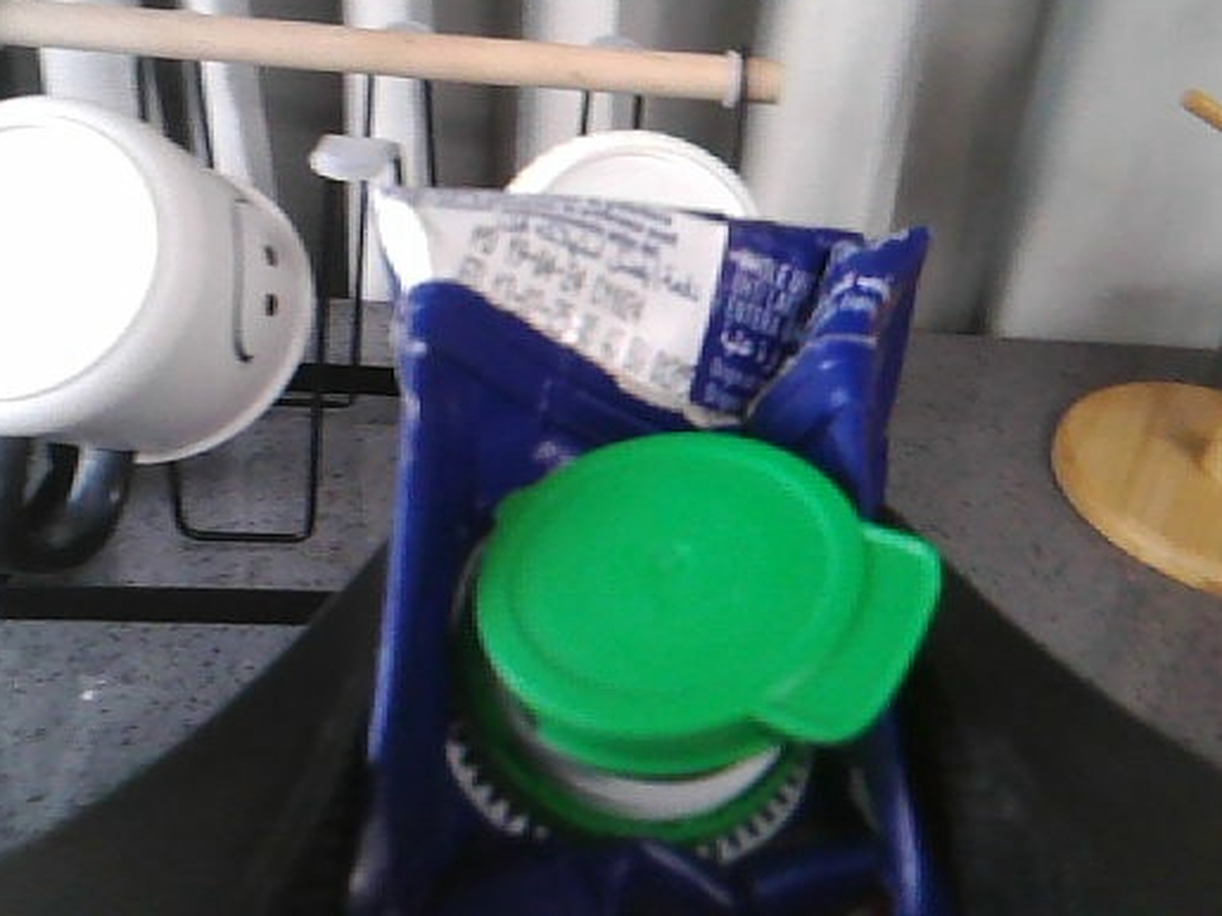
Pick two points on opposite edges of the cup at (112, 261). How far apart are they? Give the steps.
Actual size ≈ 11.4 cm
Endpoints: (112, 112), (112, 518)
Size in pixels = 518 - 112 = 406 px
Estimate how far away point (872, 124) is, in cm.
50.5
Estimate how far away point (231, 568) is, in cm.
39.1
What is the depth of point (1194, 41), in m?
0.494
